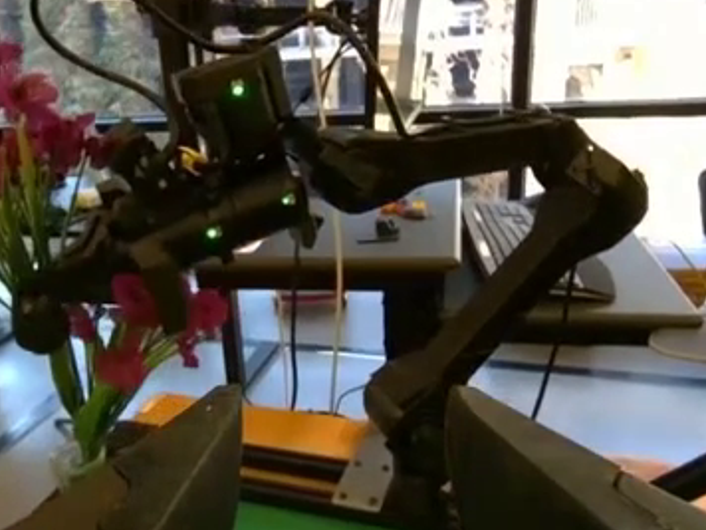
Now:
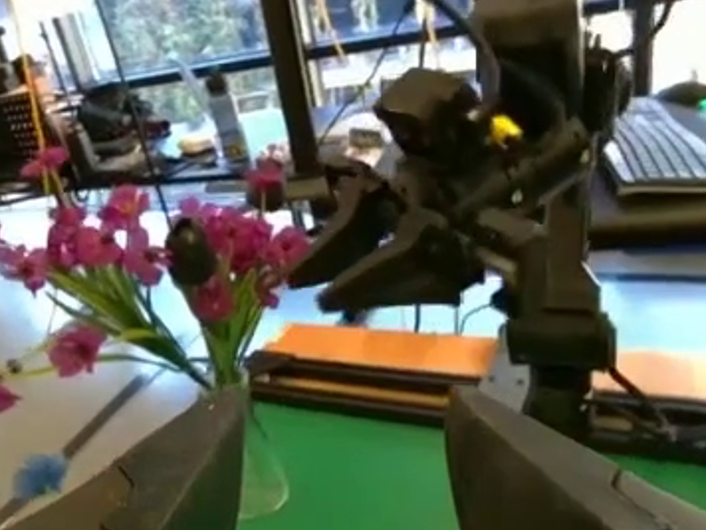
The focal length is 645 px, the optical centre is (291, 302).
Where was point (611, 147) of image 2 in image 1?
[482, 245]
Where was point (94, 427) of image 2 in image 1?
out of view
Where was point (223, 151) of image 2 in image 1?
hidden
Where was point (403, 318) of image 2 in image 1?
[280, 395]
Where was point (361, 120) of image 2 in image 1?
hidden
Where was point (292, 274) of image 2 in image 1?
moved
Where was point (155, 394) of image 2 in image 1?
[19, 456]
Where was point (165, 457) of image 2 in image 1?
on the gripper
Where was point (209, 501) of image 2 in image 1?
on the gripper
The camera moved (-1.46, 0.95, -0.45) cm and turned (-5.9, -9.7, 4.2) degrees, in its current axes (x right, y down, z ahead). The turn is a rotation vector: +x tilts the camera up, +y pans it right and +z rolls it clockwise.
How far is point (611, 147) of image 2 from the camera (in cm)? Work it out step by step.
In image 1: (482, 245)
Lens distortion: small
Without the rotation = (482, 245) rotated by (5.9, 9.7, -4.2) degrees = (605, 151)
Shift in x = 605 - 611 = -6 px, too small to triangulate
Depth by eye ≈ 98.2 cm
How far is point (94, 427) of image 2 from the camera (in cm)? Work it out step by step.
In image 1: out of view, so can't triangulate
Depth by eye ≈ 238.4 cm
